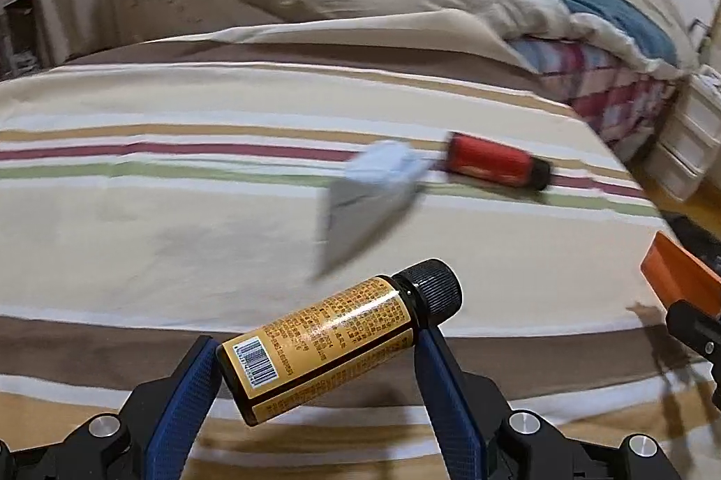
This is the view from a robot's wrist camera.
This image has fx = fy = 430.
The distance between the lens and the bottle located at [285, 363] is 10.0 centimetres.
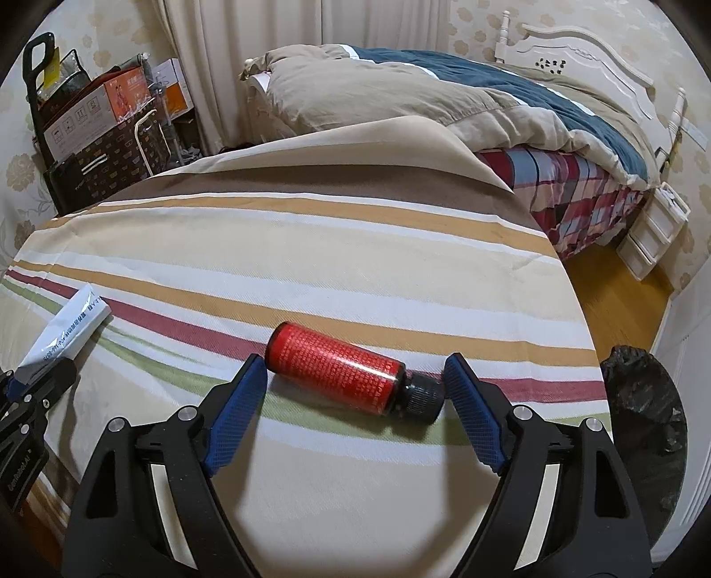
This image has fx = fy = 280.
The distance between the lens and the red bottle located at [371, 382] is 9.3 centimetres.
